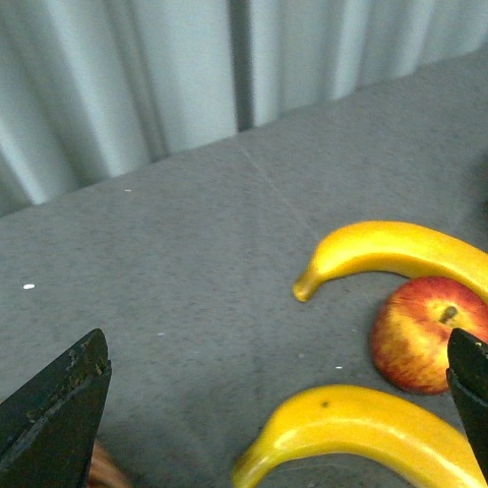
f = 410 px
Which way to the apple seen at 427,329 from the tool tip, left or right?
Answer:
right
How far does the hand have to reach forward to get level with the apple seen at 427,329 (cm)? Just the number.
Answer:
10.4
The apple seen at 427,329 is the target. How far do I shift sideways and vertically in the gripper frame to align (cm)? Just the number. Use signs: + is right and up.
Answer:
10.5, -9.0
